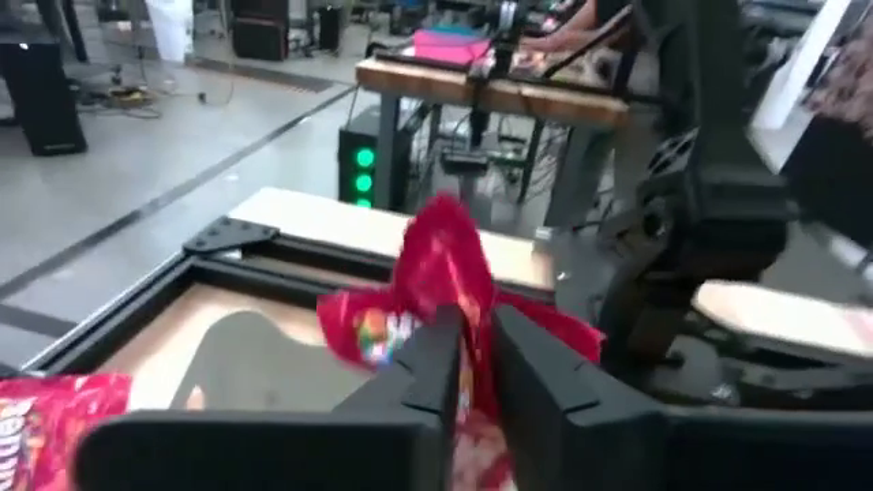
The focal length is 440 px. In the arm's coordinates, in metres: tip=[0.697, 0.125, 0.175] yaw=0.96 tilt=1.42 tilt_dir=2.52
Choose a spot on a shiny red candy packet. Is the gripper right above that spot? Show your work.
Shiny red candy packet: at (439, 273)
Spot straight below the gripper: (480, 326)
Error right in the image: about -0.010 m
Error up in the image: about 0.006 m
Image right, in the arm's axes = (cos(yaw), sin(yaw)) = (cos(0.96), sin(0.96)) = (0.574, 0.819)
Image up, in the arm's axes = (-sin(yaw), cos(yaw)) = (-0.819, 0.574)
Move = error right * image right + error up * image up = -0.010 * (0.574, 0.819) + 0.006 * (-0.819, 0.574) = (-0.011, -0.005) m
New position = tip + move = (0.697, 0.125) + (-0.011, -0.005) = (0.686, 0.120) m
Distance to move = sqrt((-0.011)^2 + (-0.005)^2) = 0.012 m
Lined up (within 0.02 m)? 0.012 < 0.02, so yes
